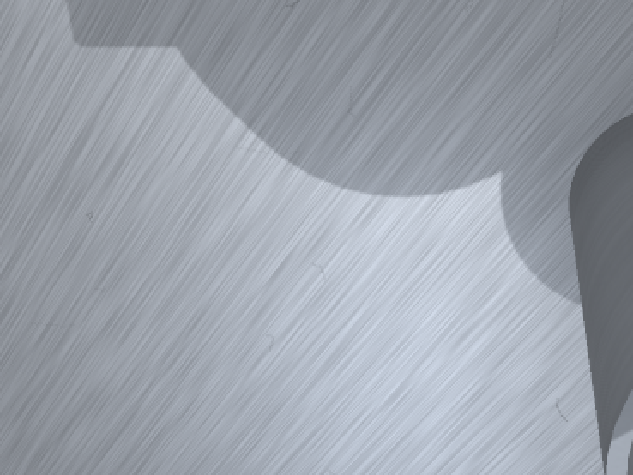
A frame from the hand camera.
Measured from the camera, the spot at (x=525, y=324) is 214mm away.
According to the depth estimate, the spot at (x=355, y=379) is 227mm from the camera.
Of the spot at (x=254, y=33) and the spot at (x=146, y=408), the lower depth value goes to the spot at (x=254, y=33).
